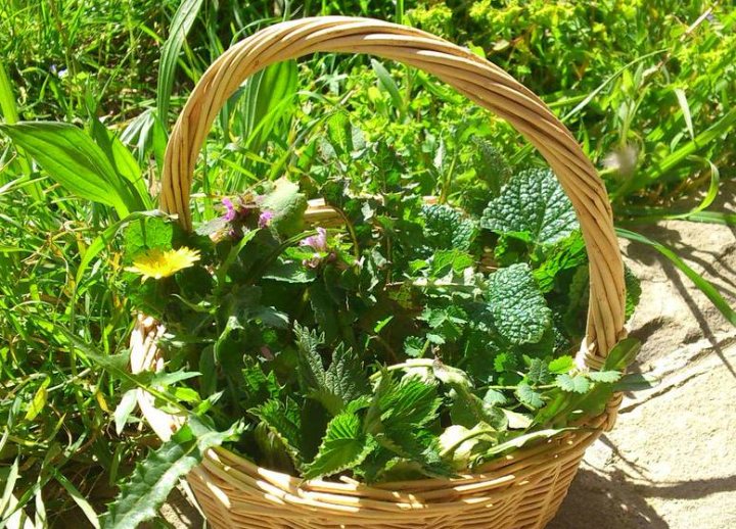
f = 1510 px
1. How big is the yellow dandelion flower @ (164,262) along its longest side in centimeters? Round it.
4 cm
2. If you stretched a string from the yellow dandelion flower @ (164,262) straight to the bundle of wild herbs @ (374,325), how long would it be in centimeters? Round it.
13 cm
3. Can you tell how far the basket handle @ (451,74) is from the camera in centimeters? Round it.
72 cm
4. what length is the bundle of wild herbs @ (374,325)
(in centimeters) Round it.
27 cm
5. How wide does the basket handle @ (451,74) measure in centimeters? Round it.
20 cm
